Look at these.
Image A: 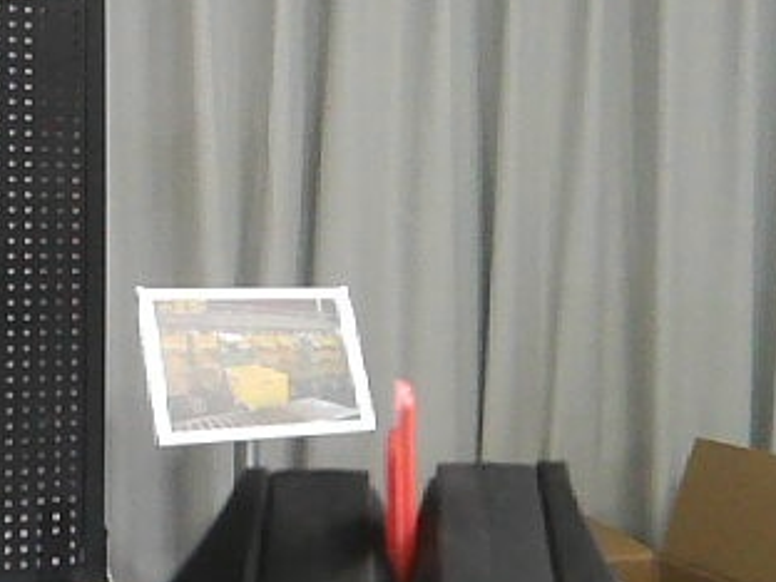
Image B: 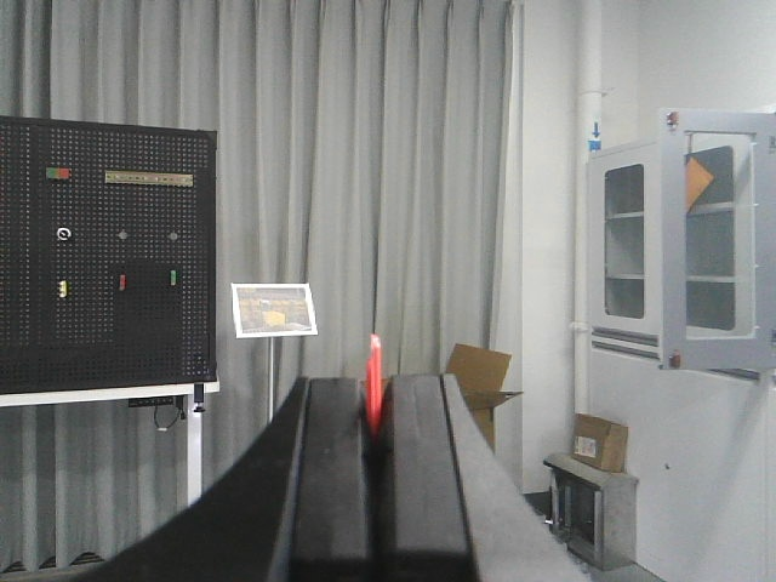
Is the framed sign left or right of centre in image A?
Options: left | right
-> left
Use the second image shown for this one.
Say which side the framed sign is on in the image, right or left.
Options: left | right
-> left
